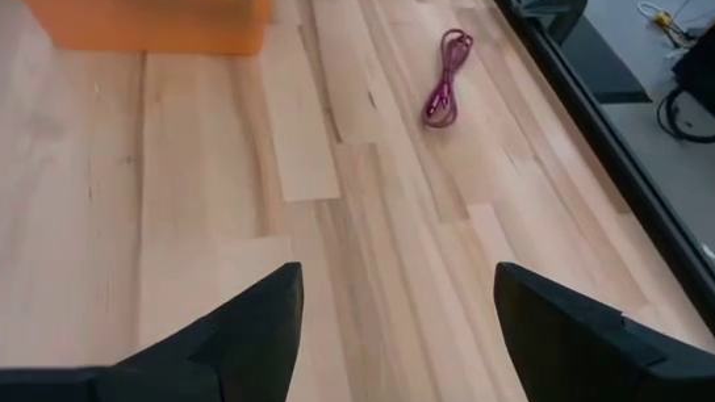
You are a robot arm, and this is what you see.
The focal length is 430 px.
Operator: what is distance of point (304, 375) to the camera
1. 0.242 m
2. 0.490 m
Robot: 1. 0.242 m
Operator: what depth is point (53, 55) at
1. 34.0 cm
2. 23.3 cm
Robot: 1. 34.0 cm
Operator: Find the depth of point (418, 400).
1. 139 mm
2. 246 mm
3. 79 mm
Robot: 2. 246 mm
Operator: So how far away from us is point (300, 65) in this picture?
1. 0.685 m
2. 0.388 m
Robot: 2. 0.388 m
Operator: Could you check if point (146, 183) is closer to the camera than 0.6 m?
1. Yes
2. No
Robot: 1. Yes
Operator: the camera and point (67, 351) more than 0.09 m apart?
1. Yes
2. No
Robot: 1. Yes
